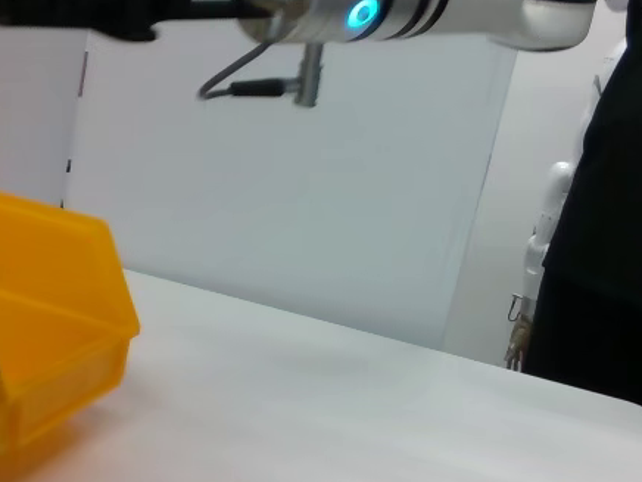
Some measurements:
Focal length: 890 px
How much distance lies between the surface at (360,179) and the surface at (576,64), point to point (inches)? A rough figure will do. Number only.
64
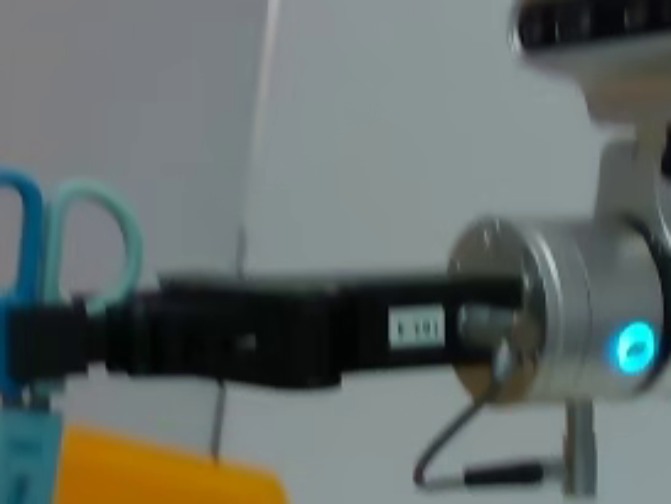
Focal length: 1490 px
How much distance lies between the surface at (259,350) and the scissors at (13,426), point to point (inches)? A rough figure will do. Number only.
3
